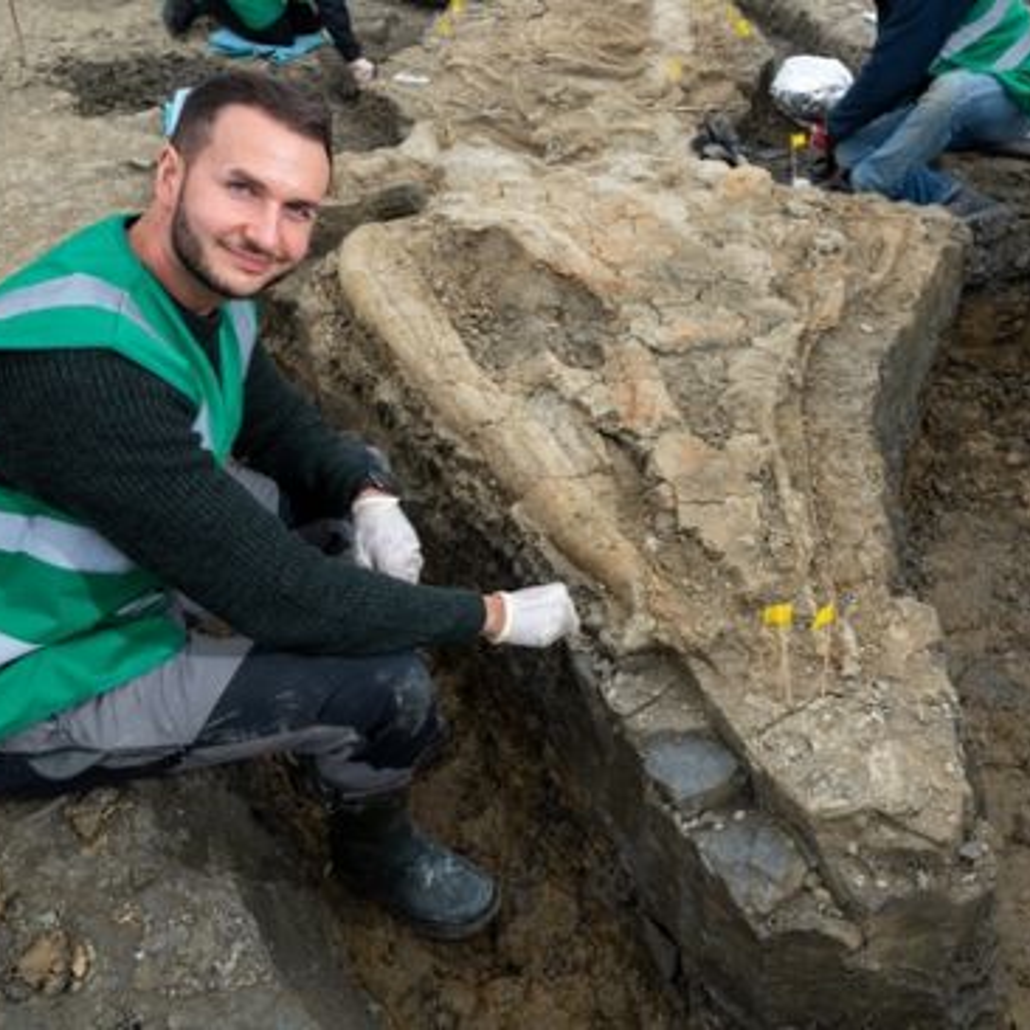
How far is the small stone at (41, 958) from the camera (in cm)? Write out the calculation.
Edge pixels: (47, 931), (47, 994)
Real size: about 10.8 cm
Size in pixels = 994 - 931 = 63 px
Focal length: about 1190 px
Distance from the camera = focal length * real size / size in pixels = 1190 * 10.8 / 63 = 204.0 cm
